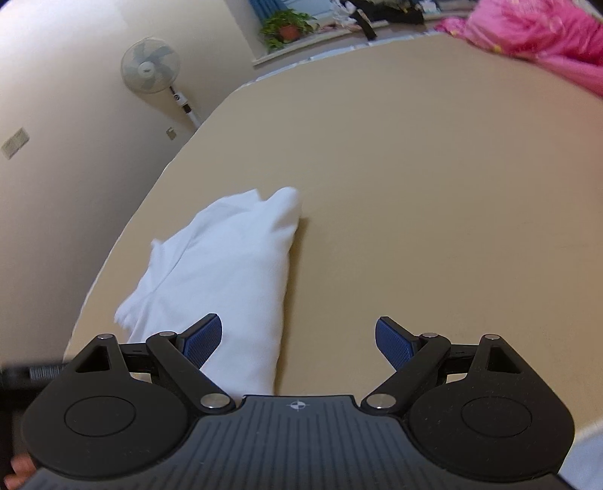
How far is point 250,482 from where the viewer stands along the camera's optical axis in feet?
0.11

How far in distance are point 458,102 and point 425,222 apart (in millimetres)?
379

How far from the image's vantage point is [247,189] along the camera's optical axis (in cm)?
54.3

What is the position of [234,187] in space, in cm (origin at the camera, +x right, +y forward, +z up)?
(-13.5, 57.0, 13.7)

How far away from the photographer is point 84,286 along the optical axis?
47.86 inches

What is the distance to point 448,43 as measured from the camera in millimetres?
802

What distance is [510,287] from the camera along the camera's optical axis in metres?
0.23

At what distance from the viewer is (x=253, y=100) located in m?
1.02

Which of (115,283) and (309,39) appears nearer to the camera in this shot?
(115,283)

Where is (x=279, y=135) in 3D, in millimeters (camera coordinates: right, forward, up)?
(-50, 657, 291)

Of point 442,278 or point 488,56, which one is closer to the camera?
point 442,278

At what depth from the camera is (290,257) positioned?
379mm

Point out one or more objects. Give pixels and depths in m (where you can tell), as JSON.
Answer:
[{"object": "standing fan", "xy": [150, 68], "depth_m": 1.391}, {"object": "potted plant", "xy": [285, 26], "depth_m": 1.661}, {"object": "pink blanket", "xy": [535, 37]}]

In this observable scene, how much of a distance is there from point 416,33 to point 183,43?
62.88 inches

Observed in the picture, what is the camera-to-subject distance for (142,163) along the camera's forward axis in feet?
5.42

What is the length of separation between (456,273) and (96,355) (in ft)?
1.01

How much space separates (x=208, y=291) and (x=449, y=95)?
25.40 inches

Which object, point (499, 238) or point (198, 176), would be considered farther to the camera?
point (198, 176)
